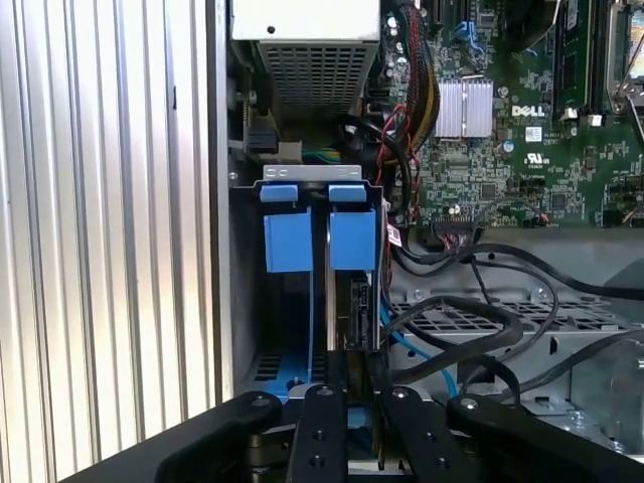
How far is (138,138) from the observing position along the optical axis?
12.95 inches

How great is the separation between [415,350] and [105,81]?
1.042ft

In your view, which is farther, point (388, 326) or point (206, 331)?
point (206, 331)

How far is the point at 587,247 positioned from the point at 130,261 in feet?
1.273

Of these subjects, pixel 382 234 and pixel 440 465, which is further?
pixel 382 234

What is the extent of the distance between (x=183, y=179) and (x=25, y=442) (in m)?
0.264

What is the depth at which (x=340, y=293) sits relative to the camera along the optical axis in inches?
7.43

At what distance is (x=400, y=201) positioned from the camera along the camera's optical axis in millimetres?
315

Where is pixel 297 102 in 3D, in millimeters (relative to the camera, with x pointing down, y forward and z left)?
(-92, 252, 15)

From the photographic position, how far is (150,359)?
1.117 feet

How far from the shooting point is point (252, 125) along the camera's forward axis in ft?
0.651

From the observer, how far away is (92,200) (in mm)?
330

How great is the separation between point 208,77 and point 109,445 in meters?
0.331

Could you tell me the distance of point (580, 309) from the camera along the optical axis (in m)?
0.293

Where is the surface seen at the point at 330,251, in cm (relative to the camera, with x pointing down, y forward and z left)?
(0.2, 18.3, -0.4)

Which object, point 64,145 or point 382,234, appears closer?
point 382,234

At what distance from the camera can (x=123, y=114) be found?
327mm

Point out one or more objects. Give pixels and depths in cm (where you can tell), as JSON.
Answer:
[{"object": "blue flat cable", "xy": [413, 347]}, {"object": "disk", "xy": [361, 313], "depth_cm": 18.9}, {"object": "slatted aluminium table", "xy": [101, 252], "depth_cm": 33.4}]
